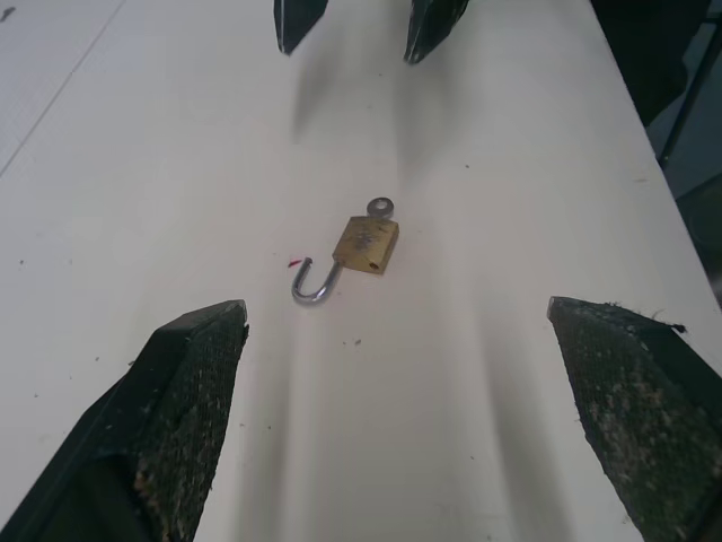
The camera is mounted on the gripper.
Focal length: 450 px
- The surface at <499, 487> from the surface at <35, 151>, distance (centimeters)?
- 34.6cm
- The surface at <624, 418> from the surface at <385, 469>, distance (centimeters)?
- 9.2cm
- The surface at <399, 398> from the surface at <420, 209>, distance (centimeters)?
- 8.7cm
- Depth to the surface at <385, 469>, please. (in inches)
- 5.9in
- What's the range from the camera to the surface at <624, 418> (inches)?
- 2.9in
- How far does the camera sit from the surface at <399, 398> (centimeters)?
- 16.1cm
